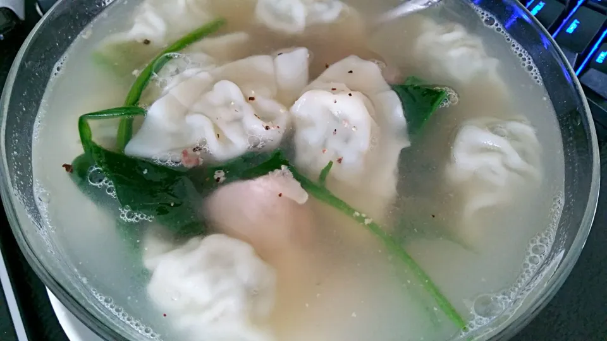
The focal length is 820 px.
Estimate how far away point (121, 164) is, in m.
0.26
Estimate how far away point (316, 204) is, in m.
0.27
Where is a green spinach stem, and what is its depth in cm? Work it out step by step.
Pixel: (384, 239)
Endpoints: (290, 165), (465, 321)
Size in pixels = sqrt((465 - 290)^2 + (321 - 165)^2) = 234 px
Actual size ≈ 7.5 cm
Depth = focal length * actual size / size in pixels = 820 * 7.5 / 234 = 26.3 cm
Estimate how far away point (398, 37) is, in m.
0.31
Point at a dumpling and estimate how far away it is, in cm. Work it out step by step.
Pixel: (223, 108)
Endpoints: (124, 149), (306, 74)
Size in pixels = sqrt((306 - 124)^2 + (149 - 74)^2) = 197 px
Actual size ≈ 6.6 cm
Depth = focal length * actual size / size in pixels = 820 * 6.6 / 197 = 27.5 cm
